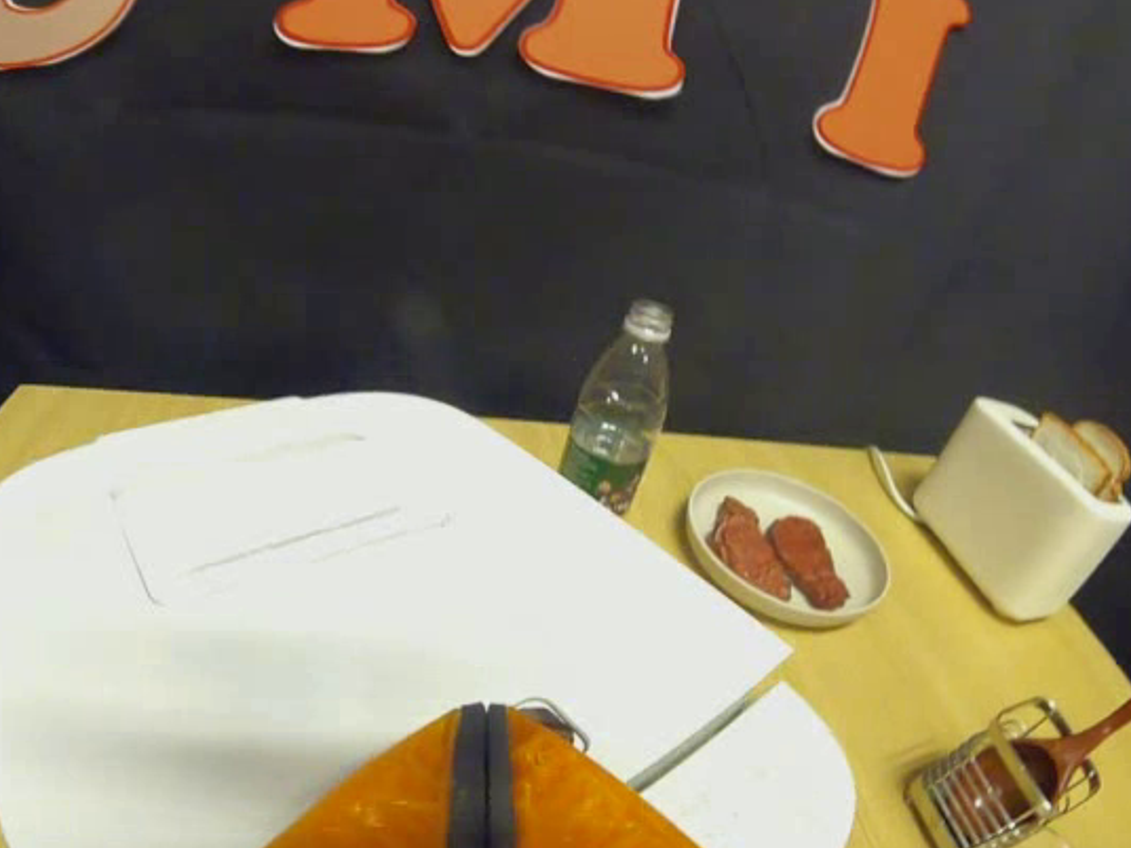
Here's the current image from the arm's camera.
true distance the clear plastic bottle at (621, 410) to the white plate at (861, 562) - 0.302 m.
